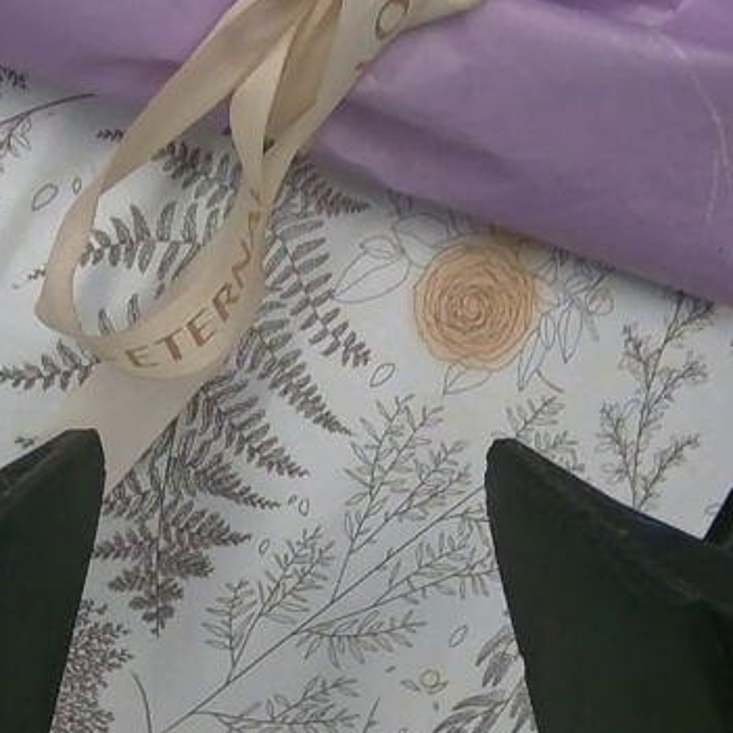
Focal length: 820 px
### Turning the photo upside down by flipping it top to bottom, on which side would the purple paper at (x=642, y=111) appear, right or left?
right

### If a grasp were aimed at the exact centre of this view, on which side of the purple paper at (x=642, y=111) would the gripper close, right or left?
left

